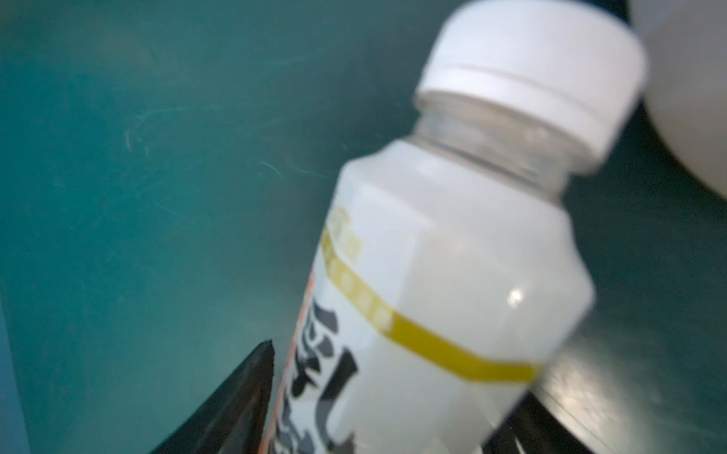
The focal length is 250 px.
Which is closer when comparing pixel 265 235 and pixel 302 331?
pixel 302 331

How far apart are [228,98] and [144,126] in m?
0.070

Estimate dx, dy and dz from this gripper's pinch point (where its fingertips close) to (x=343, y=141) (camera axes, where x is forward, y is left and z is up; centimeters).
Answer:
(1.0, 0.8, 7.6)

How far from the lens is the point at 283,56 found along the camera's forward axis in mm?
111

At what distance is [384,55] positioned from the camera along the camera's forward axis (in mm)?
95

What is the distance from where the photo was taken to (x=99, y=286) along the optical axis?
0.621 feet

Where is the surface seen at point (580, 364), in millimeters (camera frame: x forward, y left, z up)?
(82, -69, -47)

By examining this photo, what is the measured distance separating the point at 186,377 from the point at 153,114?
151mm

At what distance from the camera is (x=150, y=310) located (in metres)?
0.168

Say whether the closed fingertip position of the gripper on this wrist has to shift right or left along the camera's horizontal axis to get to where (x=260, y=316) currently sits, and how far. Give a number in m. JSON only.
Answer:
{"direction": "left", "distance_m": 0.053}

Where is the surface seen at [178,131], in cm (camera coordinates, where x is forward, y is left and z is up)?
(14.1, 10.4, 4.0)

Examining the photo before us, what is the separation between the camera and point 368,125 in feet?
0.328

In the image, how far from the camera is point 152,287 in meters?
0.165

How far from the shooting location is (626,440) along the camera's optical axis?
79mm

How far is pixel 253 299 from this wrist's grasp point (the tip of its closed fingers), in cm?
6.9

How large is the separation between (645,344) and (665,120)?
0.060m

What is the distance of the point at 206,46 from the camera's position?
12.7 centimetres

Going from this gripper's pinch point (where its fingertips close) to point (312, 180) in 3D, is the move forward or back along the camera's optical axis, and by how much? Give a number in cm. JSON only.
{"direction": "forward", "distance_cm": 1.8}

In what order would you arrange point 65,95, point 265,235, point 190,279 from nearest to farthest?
point 265,235 < point 190,279 < point 65,95

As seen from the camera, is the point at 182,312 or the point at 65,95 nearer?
the point at 182,312

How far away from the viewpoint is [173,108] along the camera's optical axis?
0.141m

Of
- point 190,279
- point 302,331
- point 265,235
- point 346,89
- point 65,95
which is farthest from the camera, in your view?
point 65,95

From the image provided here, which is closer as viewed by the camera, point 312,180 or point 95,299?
point 312,180

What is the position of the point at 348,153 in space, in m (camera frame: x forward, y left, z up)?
(0.104, 0.007, 0.021)

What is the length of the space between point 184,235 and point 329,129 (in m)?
0.109

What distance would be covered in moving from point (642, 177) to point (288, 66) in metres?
0.128

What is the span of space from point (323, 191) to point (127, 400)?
8.93 inches
